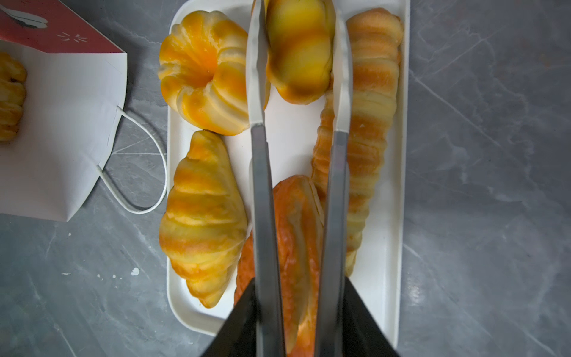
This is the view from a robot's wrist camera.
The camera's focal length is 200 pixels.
Determine if the end effector, advanced 8 cm along its pointing direction, would still be short of the single paper bag at [62, 139].
=> Yes.
Find the gripper displacement, left-right and up-down in the camera view, that aligns it with the single paper bag at [62, 139]. In centimetres, please. A rough figure will do.
=> left 31, up 0
